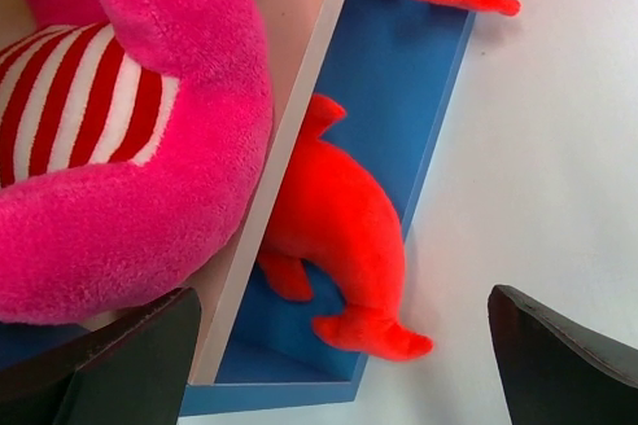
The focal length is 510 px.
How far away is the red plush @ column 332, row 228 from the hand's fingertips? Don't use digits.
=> One hundred nine millimetres.
